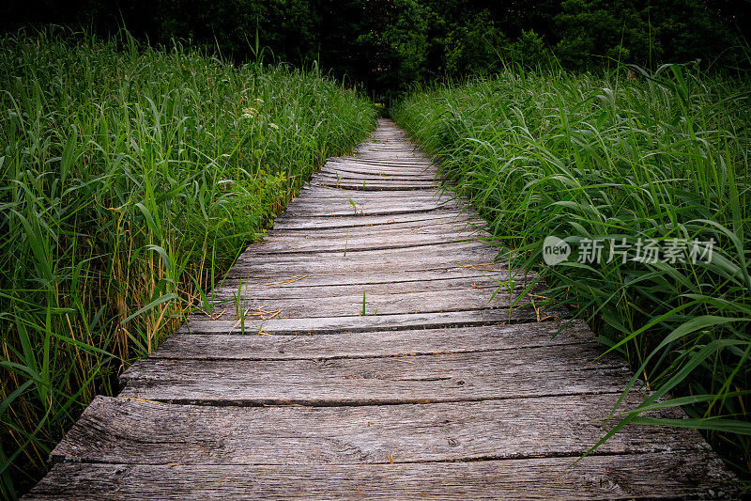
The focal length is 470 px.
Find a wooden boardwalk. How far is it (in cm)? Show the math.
Position in the image: (372, 369)
Opposite edges: (99, 398), (705, 445)
Size in pixels = sqrt((705 - 99)^2 + (445 - 398)^2) = 608 px
Physical size ≈ 124.0 cm
Depth = focal length * physical size / size in pixels = 470 * 124.0 / 608 = 95.9 cm
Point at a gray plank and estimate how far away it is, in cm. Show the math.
Position in the image: (406, 479)
Opposite edges: (29, 496), (728, 479)
Size in pixels = sqrt((728 - 29)^2 + (496 - 479)^2) = 699 px
Physical size ≈ 112.3 cm
Depth = focal length * physical size / size in pixels = 470 * 112.3 / 699 = 75.5 cm
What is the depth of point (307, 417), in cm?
89.9
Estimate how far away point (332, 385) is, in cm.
98.0
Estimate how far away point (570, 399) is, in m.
0.904
